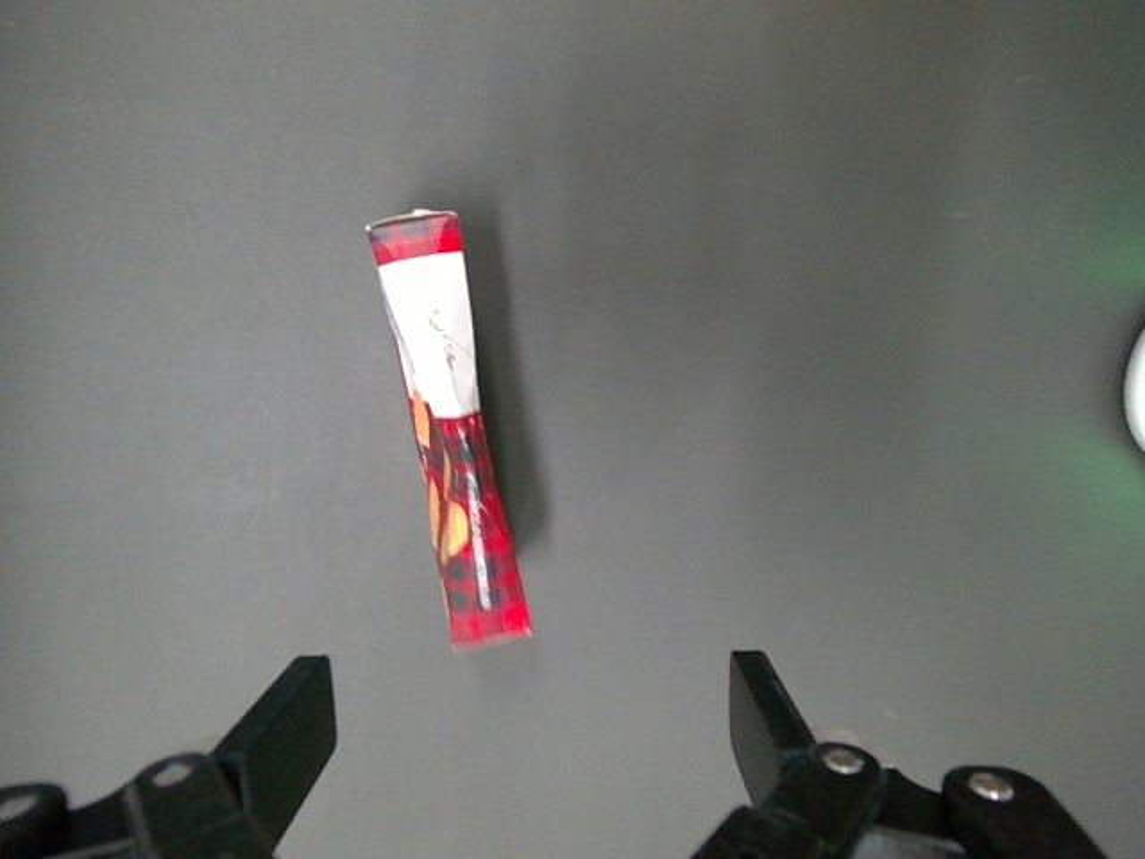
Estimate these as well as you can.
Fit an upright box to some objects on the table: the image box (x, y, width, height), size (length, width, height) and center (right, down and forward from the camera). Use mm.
red snack box: [367, 209, 164, 439], [207, 44, 115], [-65, -3, 373] mm

